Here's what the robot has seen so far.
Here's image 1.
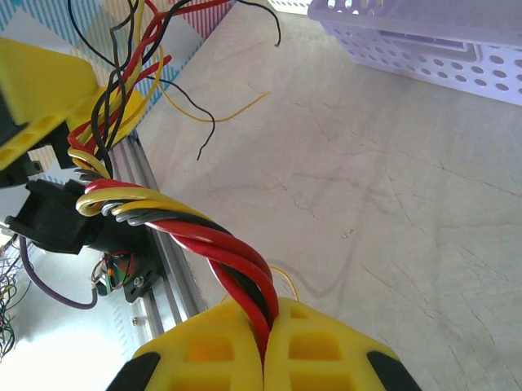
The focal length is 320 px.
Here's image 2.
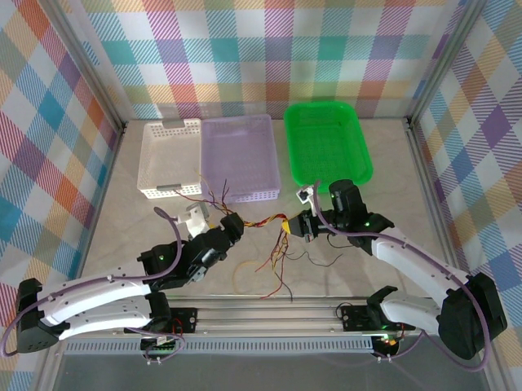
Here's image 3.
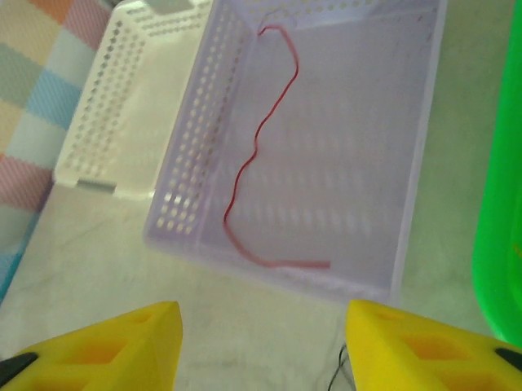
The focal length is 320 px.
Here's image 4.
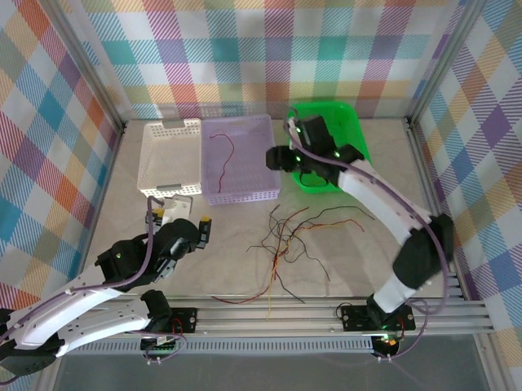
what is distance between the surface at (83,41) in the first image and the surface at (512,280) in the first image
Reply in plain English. That's roughly 69.3 cm.
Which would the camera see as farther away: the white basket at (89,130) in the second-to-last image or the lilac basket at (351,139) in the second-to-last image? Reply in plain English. The white basket is the farther one.
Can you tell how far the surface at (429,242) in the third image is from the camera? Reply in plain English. Approximately 28.9 cm.
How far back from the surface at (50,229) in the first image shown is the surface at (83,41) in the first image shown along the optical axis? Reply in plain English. 20.6 cm.
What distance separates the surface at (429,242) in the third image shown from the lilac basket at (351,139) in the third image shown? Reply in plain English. Around 13.1 cm, point to point.
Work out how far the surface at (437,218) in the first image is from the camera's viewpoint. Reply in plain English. I'd say 23.7 cm.
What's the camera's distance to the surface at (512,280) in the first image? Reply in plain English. It's about 19.6 cm away.
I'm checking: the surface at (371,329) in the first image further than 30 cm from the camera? No.
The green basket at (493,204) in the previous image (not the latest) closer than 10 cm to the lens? No.
